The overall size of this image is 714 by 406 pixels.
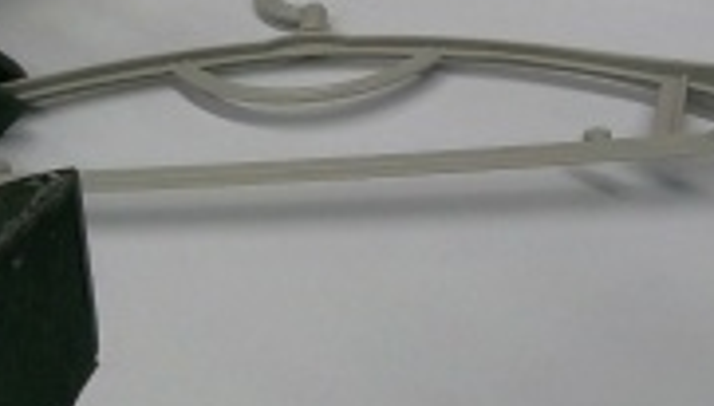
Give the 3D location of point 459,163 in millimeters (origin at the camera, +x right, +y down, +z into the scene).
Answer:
(39, -15, 324)

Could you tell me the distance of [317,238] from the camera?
12.31 inches

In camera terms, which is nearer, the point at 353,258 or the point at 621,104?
the point at 353,258

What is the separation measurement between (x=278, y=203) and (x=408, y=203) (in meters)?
0.049

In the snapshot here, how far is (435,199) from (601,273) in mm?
68

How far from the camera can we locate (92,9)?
1.459ft

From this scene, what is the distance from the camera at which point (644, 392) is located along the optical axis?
0.254 metres

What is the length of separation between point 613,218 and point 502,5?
0.149 metres

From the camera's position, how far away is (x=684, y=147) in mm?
314

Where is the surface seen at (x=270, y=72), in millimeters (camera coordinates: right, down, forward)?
(-39, -60, 392)

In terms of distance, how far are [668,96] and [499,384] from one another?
0.154m

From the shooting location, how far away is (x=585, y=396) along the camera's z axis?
0.255 m

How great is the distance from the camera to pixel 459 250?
302mm

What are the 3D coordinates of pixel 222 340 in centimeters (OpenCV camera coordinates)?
(-4.3, 4.4, 28.3)

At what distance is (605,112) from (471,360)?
135 mm

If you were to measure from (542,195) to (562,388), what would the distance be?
83mm

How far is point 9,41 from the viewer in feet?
1.403

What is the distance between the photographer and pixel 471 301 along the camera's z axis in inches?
11.23

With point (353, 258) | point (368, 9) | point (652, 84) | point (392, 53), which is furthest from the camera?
point (368, 9)

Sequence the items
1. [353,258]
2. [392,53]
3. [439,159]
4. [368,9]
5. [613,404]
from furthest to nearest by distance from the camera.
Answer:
[368,9] > [392,53] > [439,159] > [353,258] > [613,404]

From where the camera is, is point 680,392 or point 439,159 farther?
point 439,159

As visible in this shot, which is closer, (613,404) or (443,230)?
(613,404)

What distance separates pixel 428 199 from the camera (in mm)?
322
